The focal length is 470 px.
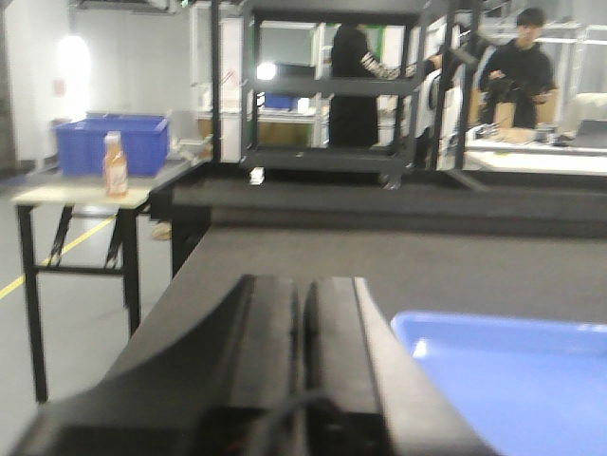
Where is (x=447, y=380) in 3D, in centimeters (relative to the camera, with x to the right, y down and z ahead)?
(16.0, 18.0, 48.9)

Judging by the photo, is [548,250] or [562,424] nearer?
[562,424]

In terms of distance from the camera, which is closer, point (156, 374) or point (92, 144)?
point (156, 374)

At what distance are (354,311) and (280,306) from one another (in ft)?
0.052

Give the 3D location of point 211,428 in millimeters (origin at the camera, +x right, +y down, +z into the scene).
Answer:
(-11, 29, 62)

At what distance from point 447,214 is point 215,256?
1.616 feet

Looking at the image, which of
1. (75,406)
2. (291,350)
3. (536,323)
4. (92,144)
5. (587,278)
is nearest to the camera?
(75,406)

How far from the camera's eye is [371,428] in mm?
66

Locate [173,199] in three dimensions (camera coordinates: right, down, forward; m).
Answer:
(-0.258, -0.017, 1.013)

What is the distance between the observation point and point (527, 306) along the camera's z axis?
65.3cm

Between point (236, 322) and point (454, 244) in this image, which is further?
point (454, 244)

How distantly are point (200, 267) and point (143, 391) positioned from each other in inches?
28.55

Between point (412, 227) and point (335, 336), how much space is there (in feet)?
3.080

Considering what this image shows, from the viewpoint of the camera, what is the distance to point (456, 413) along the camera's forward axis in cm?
7.0

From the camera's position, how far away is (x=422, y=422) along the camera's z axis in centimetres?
6.6

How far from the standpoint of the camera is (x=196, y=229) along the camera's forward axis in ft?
3.373

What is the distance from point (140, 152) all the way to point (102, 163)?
0.120m

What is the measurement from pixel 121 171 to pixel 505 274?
1.033m

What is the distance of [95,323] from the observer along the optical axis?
7.435ft

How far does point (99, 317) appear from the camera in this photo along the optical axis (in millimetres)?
2323

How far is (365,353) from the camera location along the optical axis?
3.34 inches

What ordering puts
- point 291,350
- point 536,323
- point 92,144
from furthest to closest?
point 92,144, point 536,323, point 291,350

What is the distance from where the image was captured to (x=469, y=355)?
534 millimetres
